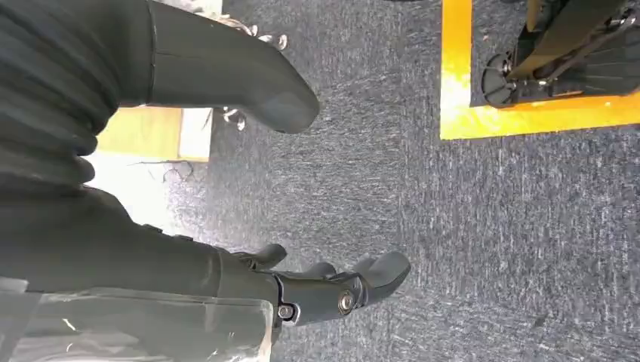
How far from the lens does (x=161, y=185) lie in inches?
66.66

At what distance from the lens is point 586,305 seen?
1.566 ft

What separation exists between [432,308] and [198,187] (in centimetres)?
107.4

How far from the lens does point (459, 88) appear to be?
24.56 inches

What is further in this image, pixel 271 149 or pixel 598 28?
pixel 271 149

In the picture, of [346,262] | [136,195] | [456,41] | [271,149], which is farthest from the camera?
[136,195]

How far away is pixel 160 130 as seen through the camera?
1.247 meters

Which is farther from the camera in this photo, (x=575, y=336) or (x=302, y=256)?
(x=302, y=256)

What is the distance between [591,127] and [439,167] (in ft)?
0.789

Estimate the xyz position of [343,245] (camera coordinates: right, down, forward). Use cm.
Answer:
(5.8, 15.4, 81.1)

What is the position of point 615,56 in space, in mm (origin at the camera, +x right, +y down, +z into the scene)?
(407, -176, 447)

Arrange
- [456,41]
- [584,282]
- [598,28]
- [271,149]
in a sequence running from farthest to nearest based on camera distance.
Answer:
1. [271,149]
2. [456,41]
3. [584,282]
4. [598,28]

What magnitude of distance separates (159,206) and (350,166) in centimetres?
129.5

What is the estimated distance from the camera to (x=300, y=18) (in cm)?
95.8

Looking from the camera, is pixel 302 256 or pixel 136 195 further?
pixel 136 195

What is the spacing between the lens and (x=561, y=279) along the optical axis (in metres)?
0.500

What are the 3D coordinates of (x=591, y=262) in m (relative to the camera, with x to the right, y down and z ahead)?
(0.399, 0.117, 0.476)

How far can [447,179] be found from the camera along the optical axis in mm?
634

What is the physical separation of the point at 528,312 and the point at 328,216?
47.1cm

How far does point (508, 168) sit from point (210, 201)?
1077 mm

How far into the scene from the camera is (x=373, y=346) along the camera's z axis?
73.6cm

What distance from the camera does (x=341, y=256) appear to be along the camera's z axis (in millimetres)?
814

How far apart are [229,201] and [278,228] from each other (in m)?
0.308
